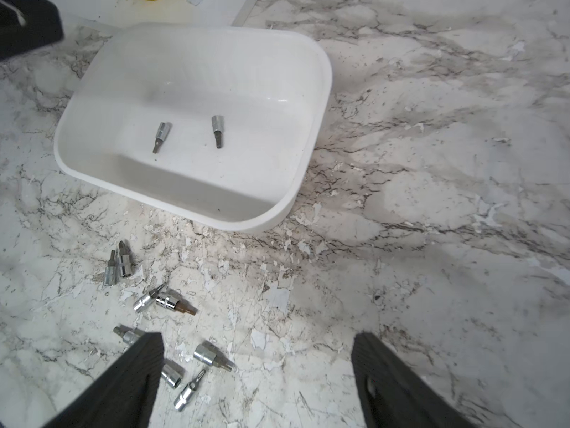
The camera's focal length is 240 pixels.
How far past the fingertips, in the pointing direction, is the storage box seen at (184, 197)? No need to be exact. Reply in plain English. 17 cm forward.
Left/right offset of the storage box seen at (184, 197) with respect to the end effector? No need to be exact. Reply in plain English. 7 cm left to line up with the storage box seen at (184, 197).
